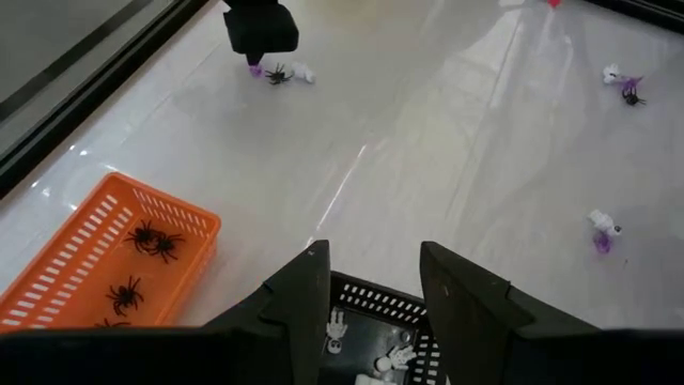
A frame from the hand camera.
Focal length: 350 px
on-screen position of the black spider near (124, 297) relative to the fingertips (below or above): below
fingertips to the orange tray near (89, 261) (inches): 12.1
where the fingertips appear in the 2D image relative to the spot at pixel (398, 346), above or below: above
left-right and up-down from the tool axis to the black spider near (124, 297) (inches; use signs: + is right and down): [-8.1, 5.3]
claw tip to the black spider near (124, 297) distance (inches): 11.5
